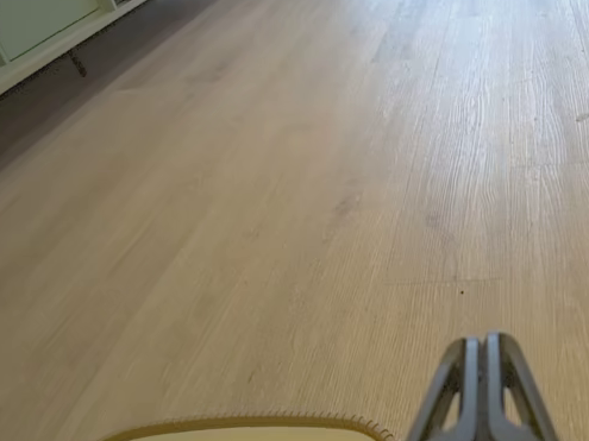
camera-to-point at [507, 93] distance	4.2 feet
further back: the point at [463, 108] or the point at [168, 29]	the point at [168, 29]
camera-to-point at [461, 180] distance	3.4 feet
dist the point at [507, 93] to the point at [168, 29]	5.0 feet
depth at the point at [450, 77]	4.7 feet
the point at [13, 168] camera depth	5.4 feet
